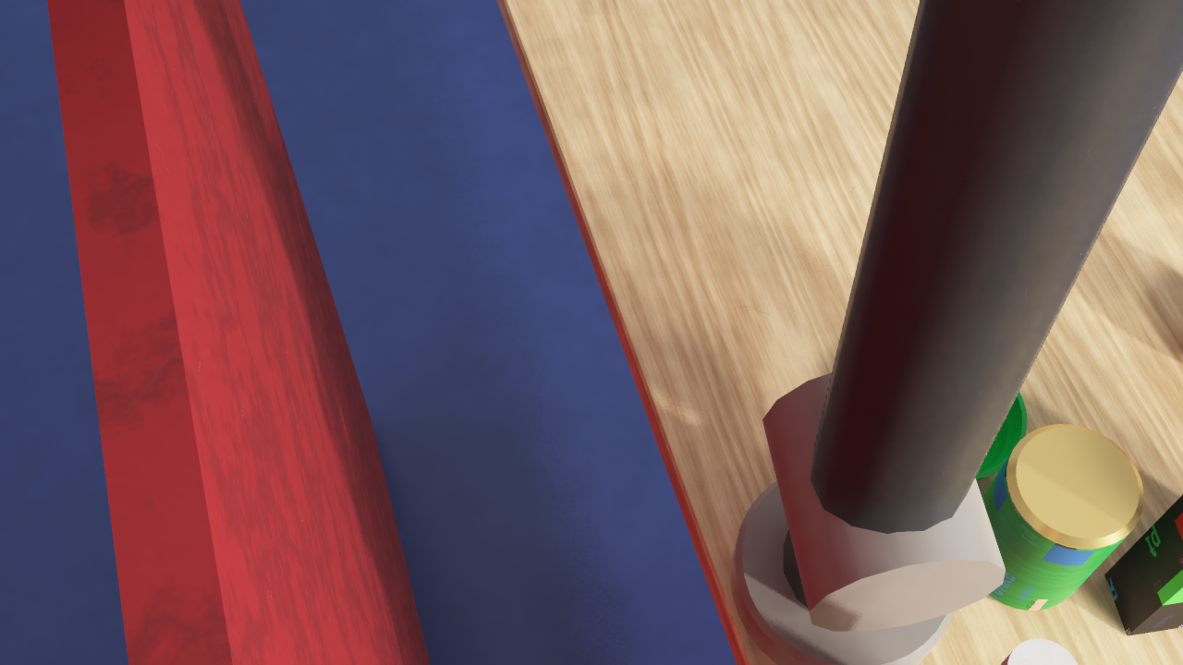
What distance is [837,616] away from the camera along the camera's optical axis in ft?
2.20

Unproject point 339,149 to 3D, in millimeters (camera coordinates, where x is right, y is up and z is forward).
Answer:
(-362, 264, 1886)

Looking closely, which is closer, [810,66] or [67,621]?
[810,66]

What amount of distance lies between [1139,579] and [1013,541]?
0.295 feet

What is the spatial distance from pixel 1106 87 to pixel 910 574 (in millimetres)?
334

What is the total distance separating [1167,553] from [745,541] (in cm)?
23.2

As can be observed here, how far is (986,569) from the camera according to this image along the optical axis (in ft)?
2.10

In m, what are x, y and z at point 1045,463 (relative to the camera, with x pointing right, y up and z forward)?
(0.249, -0.072, 0.718)

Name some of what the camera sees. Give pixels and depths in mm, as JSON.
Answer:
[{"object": "can", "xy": [1059, 512], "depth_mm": 703}]

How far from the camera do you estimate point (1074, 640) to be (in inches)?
30.70

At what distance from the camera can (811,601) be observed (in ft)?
2.14

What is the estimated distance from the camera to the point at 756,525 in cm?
77.9

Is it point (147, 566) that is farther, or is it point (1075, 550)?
point (1075, 550)

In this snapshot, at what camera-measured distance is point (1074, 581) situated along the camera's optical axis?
0.74m

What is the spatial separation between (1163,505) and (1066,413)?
0.267 feet

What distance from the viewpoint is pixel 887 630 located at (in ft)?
2.45

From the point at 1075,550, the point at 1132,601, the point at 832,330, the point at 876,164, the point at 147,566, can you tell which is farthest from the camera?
the point at 876,164

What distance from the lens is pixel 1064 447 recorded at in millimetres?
723
